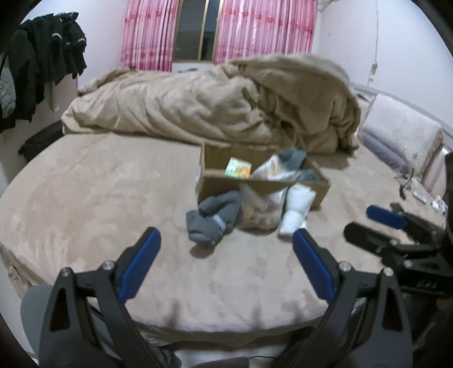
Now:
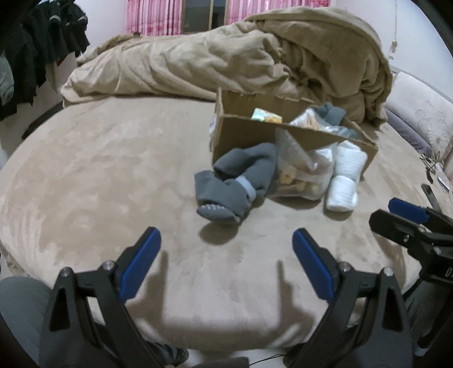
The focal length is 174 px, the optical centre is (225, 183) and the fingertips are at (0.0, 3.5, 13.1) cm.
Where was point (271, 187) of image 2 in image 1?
[237, 220]
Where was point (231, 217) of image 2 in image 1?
[209, 241]
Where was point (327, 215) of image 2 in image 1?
[280, 239]
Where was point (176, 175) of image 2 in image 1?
[173, 212]
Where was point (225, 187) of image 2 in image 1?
[205, 222]
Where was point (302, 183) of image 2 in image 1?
[257, 219]
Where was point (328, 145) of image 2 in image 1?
[280, 189]
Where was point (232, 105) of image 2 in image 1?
[212, 156]
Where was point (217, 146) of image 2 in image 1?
[200, 193]
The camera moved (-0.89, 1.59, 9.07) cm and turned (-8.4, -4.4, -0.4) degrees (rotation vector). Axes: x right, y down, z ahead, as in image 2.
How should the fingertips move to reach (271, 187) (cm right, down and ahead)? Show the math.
Match in image 1: (237, 220)
Lens distortion: small
Without the rotation = (237, 220) rotated by (8.4, 4.4, 0.4) degrees = (250, 194)
Parallax in x = 250 - 271 = -21 px
Pixels from centre = 250 - 225 = 25 px
Depth = (focal length * move right - pixels from centre * move ahead) / parallax = (174 * (-0.89) - 25 * 9.07) / (-21) = (-154.86 - 226.75) / (-21) = -381.61 / (-21) = 18.2 cm
Right of the camera: about 5.0 cm
Down from the camera: about 0.5 cm
From the fingertips = (right, down, depth) - fingertips = (5.0, 0.5, 18.2) - (0.0, 3.5, 13.1) = (5.0, -3.0, 5.1) cm
Would the fingertips close on that exact spot? no
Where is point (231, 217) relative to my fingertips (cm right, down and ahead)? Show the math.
Match in image 1: (209, 241)
Lens distortion: small
Without the rotation = (209, 241) rotated by (8.4, 4.4, 0.4) degrees = (222, 214)
Parallax in x = 222 - 231 = -9 px, too small to triangulate
Depth: about 13.7 cm
Right of the camera = (x - centre x) * depth / focal length = (231 - 225) * 13.7 / 174 = 0.5 cm
Down from the camera = (y - centre y) * depth / focal length = (217 - 183) * 13.7 / 174 = 2.7 cm
From the fingertips = (right, down, depth) - fingertips = (0.5, 2.7, 13.7) - (0.0, 3.5, 13.1) = (0.5, -0.8, 0.6) cm
Would the fingertips close on that exact spot? maybe
